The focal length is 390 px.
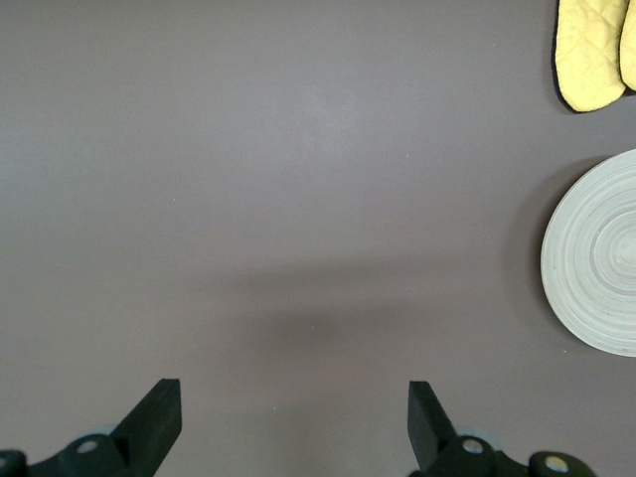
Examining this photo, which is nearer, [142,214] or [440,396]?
[142,214]

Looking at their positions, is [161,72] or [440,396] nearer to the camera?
[161,72]

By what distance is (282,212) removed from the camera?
0.562m

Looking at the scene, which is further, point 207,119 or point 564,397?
point 564,397

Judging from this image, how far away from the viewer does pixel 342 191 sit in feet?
1.821

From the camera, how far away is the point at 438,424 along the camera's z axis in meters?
0.117

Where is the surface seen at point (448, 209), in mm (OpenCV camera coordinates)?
(184, -49, 556)

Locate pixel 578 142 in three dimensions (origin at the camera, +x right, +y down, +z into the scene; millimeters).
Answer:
(364, -141, 538)

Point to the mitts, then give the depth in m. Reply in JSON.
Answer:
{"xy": [592, 49], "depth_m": 0.512}

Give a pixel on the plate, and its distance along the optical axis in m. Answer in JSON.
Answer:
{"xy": [596, 258], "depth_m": 0.550}

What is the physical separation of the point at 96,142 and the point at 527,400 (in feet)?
2.496

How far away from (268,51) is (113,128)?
246mm

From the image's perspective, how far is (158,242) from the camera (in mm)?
573

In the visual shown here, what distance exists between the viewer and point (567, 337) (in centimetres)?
58.6

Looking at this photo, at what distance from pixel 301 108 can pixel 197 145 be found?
0.157 m

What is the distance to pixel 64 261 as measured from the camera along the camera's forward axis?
580 mm

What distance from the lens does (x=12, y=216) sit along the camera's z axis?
0.570 m

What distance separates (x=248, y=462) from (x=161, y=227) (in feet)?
1.340

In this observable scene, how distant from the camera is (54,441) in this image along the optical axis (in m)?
0.631
